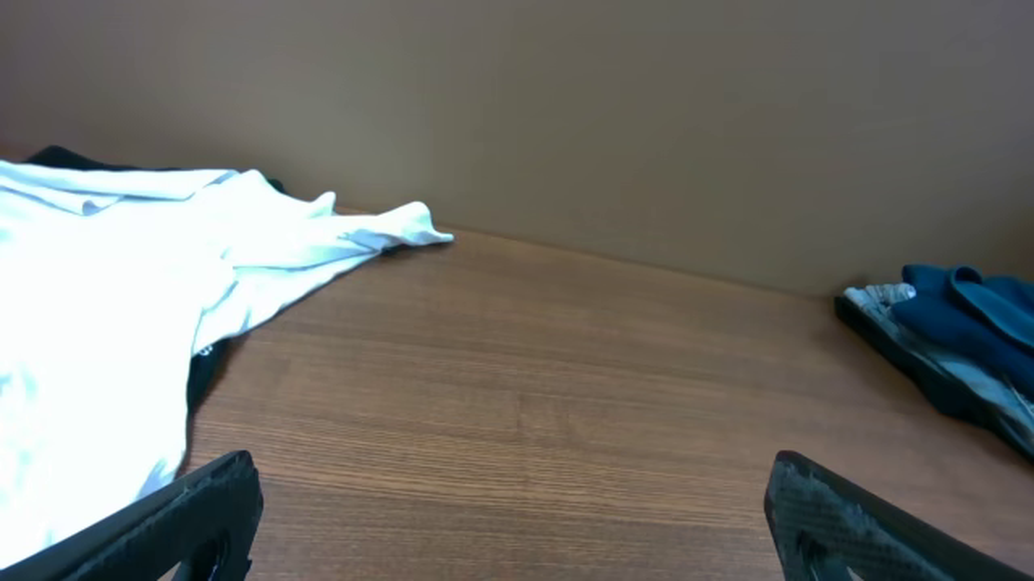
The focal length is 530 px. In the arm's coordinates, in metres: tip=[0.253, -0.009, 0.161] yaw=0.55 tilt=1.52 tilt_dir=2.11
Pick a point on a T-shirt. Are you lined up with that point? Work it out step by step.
T-shirt: pixel (97, 307)
Spot straight below the gripper: below the picture
Offset right in the picture ≈ -0.240 m
Offset up in the picture ≈ 0.222 m
Picture right, in the arm's axes = (cos(yaw), sin(yaw)) = (cos(0.55), sin(0.55)) = (0.853, 0.523)
Picture up, in the arm's axes = (-sin(yaw), cos(yaw)) = (-0.523, 0.853)
Move = offset right × picture right + offset up × picture up = -0.240 × (0.853, 0.523) + 0.222 × (-0.523, 0.853) = (-0.321, 0.064) m
New position = tip + move = (0.253, -0.009) + (-0.321, 0.064) = (-0.068, 0.055) m
Length of the move = √((-0.321)² + 0.064²) = 0.327 m
Lined up (within 0.02 m)? 0.327 ≥ 0.02, so no
